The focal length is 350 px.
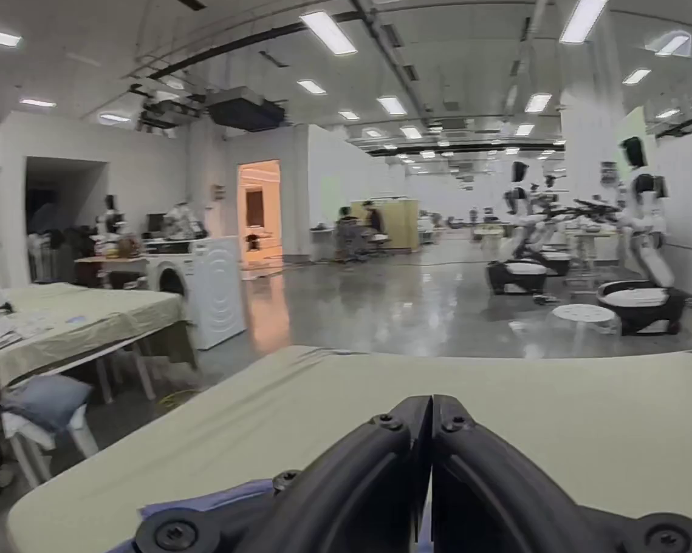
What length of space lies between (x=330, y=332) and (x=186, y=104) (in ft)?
20.57

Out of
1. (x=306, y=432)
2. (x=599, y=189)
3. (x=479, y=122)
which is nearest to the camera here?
(x=306, y=432)

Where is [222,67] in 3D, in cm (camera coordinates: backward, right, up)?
(-683.1, -311.3, 465.8)

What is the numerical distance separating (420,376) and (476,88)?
29.354 feet

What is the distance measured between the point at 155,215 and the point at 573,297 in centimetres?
752.7

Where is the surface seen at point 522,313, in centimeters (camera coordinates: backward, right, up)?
(-301.7, 168.5, -38.5)

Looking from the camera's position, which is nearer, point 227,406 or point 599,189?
point 227,406

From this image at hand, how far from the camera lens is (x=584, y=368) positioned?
0.85 m

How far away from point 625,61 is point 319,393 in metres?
9.22

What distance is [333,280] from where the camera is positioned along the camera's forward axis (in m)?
5.68

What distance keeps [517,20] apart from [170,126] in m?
7.81

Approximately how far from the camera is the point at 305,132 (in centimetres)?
720.2

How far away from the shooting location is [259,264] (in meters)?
7.80

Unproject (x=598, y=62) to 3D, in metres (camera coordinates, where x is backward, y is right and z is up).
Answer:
(-4.202, 4.346, 3.920)

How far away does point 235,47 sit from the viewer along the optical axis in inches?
171.57

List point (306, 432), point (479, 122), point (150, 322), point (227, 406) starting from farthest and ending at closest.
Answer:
1. point (479, 122)
2. point (150, 322)
3. point (227, 406)
4. point (306, 432)

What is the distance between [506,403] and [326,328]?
2484 mm

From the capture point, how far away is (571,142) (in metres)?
4.82

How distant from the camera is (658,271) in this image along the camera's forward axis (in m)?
1.86

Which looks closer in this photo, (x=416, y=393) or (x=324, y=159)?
(x=416, y=393)

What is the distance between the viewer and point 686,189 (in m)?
2.28

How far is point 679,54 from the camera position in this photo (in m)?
3.90
